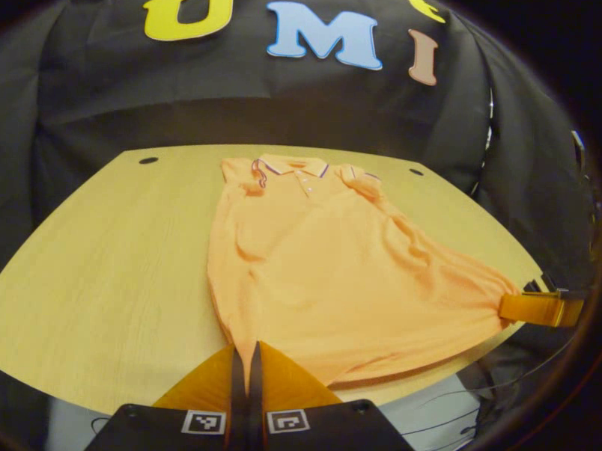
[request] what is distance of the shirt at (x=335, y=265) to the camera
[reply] Its depth is about 31.4 cm.
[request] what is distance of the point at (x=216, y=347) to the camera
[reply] Its depth is about 18.7 cm.
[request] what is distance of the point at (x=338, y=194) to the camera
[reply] Its depth is about 49.8 cm.
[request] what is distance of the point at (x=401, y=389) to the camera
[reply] Its depth is about 16.9 cm.
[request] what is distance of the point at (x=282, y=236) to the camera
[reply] Its depth is about 35.2 cm.
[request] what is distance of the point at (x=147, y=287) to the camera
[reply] Its depth is about 23.0 cm.
